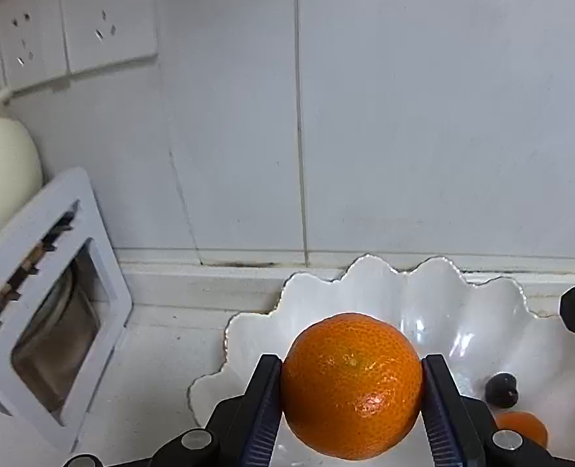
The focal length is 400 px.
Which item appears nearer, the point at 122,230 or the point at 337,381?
the point at 337,381

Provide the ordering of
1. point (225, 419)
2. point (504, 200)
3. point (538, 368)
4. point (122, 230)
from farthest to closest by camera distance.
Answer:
point (122, 230), point (504, 200), point (538, 368), point (225, 419)

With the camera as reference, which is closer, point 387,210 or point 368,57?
point 368,57

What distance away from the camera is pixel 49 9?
256mm

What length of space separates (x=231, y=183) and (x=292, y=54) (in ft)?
0.39

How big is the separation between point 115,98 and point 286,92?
14.6 cm

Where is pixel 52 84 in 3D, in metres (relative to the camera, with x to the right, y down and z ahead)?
(-0.215, -0.134, 0.298)

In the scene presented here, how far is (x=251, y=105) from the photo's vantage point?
0.29 m

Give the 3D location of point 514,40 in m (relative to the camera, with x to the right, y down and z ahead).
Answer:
(0.155, -0.144, 0.230)

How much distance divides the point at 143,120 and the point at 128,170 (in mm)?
52

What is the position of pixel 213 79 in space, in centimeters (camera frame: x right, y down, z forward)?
(-5.9, -11.6, 28.6)

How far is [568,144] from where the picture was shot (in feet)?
0.86

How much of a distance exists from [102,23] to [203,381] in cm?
27.7

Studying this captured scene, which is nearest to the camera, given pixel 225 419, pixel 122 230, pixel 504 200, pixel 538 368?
pixel 225 419

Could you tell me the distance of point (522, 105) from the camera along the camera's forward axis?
0.840ft

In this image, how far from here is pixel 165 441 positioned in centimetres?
27.7

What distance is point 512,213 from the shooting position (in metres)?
0.31

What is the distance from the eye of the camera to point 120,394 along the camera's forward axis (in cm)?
31.6

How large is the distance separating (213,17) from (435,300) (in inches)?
11.29

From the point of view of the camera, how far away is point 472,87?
257mm

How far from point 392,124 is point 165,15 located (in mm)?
192

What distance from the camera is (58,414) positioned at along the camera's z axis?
261 millimetres

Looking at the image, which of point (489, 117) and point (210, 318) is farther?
point (210, 318)
